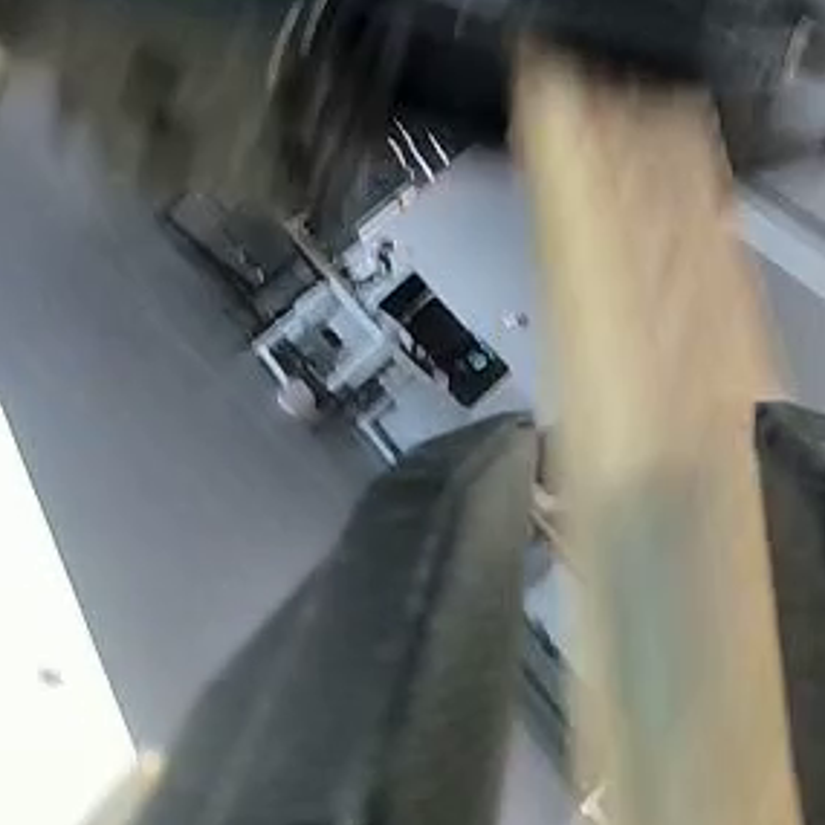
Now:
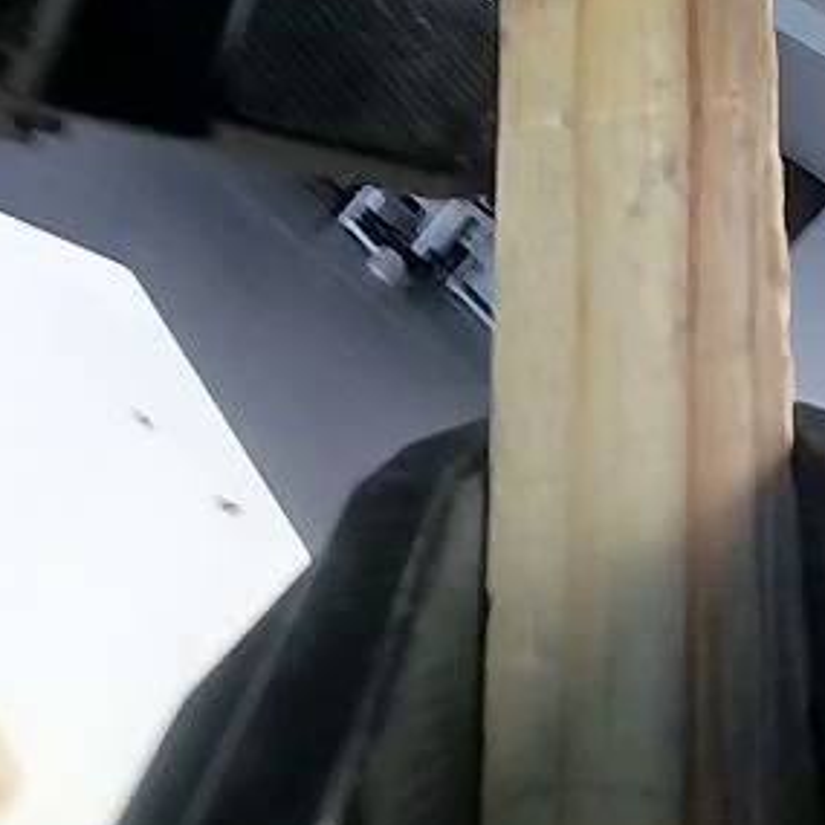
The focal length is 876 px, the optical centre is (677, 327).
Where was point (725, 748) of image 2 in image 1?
moved
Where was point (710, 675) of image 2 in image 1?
moved
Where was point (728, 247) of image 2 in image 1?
moved
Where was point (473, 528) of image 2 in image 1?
on the gripper
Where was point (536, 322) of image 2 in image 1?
moved
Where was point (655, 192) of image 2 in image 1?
moved
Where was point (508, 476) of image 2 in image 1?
on the gripper
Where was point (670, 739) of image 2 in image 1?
moved
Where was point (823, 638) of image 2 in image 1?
on the gripper
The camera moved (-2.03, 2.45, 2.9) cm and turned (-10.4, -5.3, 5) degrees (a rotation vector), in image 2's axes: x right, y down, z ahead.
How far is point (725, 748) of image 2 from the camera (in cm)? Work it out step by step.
In image 1: it moved, so can't triangulate
Depth ≈ 7.3 cm
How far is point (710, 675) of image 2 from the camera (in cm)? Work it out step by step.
In image 1: it moved, so can't triangulate
Depth ≈ 7.4 cm
